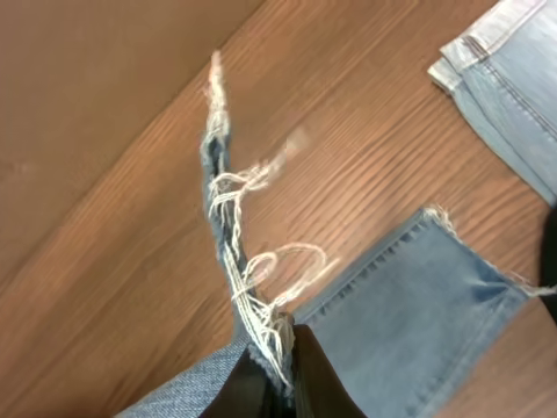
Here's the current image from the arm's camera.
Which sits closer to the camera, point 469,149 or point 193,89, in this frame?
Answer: point 469,149
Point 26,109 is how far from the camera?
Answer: 0.425 m
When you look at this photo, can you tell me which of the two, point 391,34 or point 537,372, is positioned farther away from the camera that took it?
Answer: point 391,34
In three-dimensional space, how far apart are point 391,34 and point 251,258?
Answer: 0.311 m
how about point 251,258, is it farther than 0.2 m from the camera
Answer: yes
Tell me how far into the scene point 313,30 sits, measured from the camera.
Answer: 0.474 m
